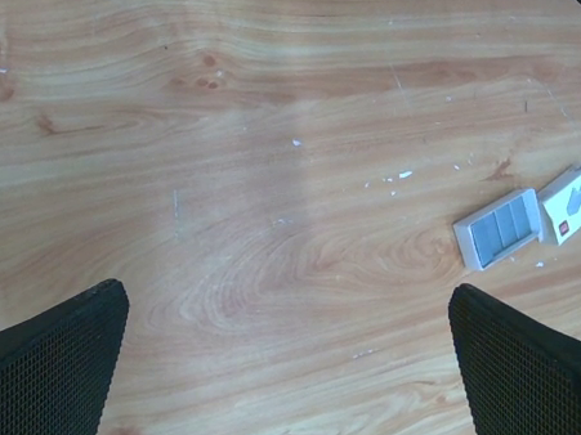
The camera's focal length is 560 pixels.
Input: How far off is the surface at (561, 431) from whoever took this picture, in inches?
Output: 3.4 inches
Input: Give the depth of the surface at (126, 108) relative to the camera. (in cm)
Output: 24.5 centimeters
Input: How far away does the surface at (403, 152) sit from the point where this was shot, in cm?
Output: 31.3 centimeters
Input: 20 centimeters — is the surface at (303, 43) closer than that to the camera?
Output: no
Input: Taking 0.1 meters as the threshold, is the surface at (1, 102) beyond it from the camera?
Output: yes
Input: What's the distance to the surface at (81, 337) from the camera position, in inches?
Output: 4.6 inches
